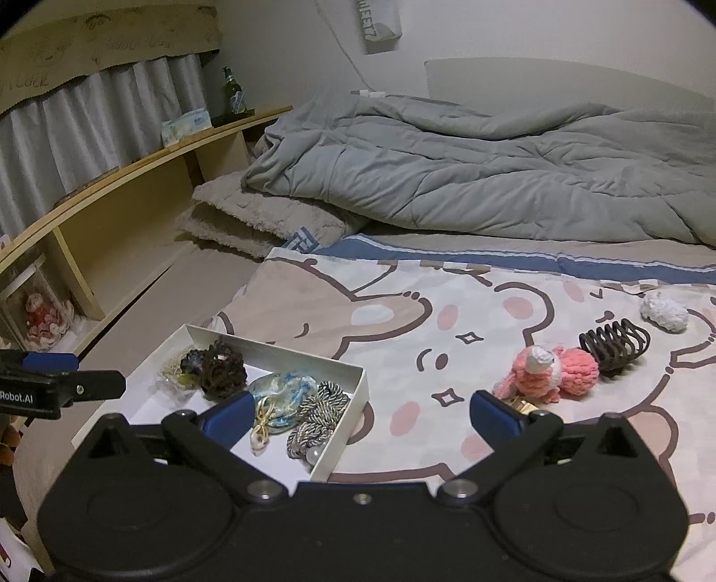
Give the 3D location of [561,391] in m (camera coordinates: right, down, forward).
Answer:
(0.227, 0.090, 0.331)

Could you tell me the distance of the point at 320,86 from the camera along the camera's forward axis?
1081 millimetres

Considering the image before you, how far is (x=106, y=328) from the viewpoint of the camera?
0.63 metres

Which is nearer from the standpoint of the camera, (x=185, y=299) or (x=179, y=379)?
(x=179, y=379)

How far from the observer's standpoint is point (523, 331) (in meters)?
0.41

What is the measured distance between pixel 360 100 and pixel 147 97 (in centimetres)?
78.2

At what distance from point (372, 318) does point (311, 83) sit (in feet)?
3.60

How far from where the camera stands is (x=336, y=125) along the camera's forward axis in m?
0.85

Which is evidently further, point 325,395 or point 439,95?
point 439,95

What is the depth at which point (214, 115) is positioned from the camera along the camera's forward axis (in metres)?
1.19

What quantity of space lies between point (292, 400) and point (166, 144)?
100.1cm

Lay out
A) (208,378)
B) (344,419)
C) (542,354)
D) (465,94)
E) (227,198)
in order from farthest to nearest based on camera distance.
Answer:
(465,94)
(227,198)
(208,378)
(344,419)
(542,354)

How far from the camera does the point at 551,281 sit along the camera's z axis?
462 millimetres

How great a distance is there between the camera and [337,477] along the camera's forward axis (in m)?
0.31

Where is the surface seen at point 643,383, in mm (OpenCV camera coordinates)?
(342, 86, 297)

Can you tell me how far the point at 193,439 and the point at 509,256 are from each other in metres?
0.59

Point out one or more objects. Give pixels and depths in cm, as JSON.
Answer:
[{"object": "white tray", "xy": [345, 394], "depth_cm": 36.7}, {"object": "pink crocheted toy", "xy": [555, 372], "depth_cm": 29.6}]

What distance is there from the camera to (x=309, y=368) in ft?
1.32
